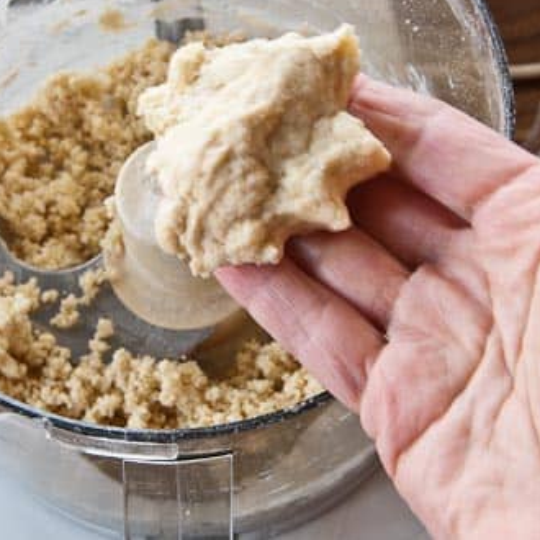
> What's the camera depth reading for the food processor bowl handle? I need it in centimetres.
Roughly 53.5cm from the viewpoint.
